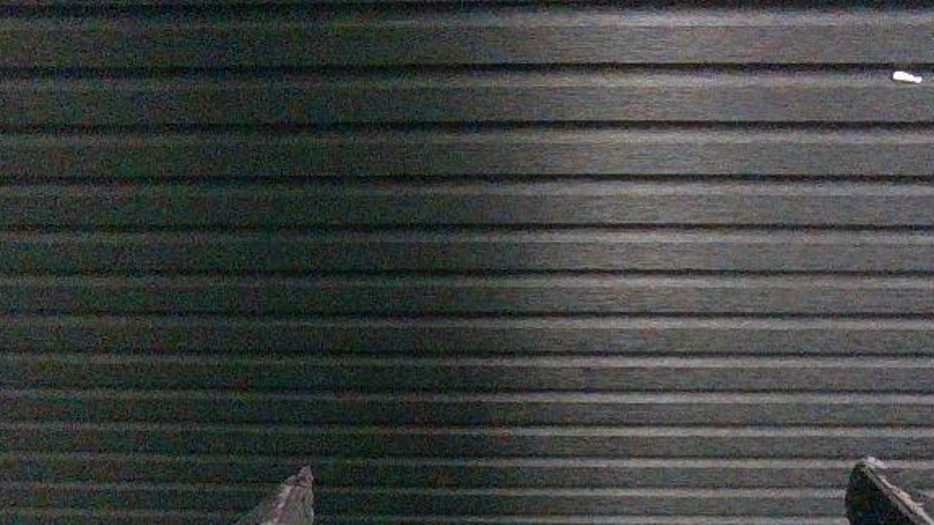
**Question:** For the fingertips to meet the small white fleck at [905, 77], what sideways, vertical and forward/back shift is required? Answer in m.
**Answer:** Roughly 0.147m right, 0.033m up and 0.210m forward.

